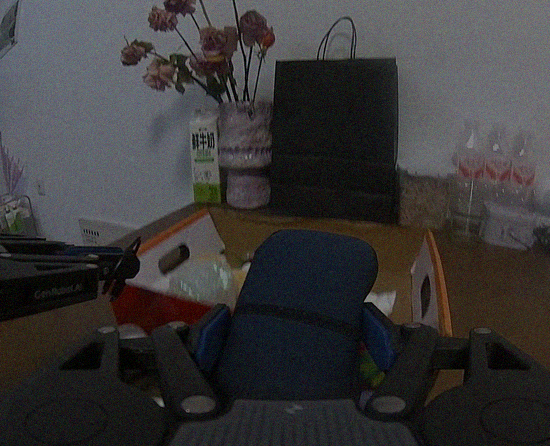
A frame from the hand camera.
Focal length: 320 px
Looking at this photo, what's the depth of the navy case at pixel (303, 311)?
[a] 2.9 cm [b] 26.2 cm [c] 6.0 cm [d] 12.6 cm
[d] 12.6 cm
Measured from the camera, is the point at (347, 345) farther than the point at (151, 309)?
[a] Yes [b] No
[b] No
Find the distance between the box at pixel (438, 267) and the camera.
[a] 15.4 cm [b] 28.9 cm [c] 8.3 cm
[b] 28.9 cm
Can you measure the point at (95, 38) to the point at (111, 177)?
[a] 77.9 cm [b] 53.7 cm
[b] 53.7 cm
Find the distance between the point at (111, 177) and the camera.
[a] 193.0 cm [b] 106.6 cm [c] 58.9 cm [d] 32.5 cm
[b] 106.6 cm
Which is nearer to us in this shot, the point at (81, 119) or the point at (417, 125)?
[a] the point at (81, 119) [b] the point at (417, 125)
[b] the point at (417, 125)
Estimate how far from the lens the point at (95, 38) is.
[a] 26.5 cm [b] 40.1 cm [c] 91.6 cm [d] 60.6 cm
[c] 91.6 cm
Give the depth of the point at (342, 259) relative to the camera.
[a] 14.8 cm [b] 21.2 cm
[a] 14.8 cm
